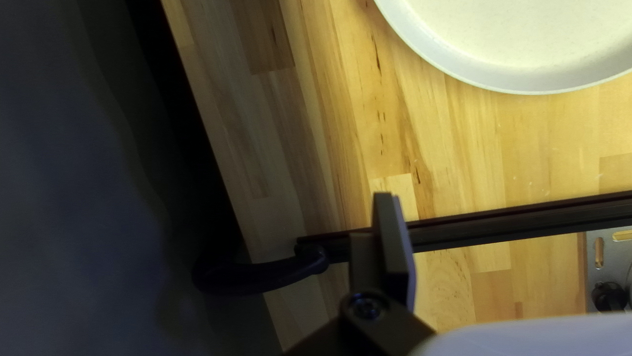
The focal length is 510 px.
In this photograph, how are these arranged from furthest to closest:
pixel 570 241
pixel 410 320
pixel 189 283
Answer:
pixel 189 283, pixel 570 241, pixel 410 320

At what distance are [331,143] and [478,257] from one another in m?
0.160

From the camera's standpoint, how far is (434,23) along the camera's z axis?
0.355 meters

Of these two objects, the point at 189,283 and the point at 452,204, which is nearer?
the point at 452,204

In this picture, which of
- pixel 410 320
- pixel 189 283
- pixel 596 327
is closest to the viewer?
pixel 596 327

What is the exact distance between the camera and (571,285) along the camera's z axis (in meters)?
0.425

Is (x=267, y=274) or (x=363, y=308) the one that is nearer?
(x=363, y=308)

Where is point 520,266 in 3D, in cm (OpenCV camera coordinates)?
(17.6, 7.6, 42.5)

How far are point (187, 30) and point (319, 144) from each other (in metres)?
0.129

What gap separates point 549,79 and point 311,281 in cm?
25.8

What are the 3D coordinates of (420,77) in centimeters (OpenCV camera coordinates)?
(7.6, -7.3, 37.4)

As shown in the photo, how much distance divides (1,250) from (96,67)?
0.185 metres

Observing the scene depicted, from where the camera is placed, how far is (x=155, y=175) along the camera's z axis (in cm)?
49.9

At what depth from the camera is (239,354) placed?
580 mm

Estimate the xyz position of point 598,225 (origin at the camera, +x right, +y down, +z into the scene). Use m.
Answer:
(0.219, 0.037, 0.385)

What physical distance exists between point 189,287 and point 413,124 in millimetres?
286

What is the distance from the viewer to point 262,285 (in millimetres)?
416

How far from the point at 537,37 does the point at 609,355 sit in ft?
1.056

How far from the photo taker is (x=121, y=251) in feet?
1.436

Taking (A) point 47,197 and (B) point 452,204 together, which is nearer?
(A) point 47,197

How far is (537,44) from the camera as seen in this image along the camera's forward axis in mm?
350

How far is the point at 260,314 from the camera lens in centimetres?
58.6

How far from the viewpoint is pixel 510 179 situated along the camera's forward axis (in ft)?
1.296
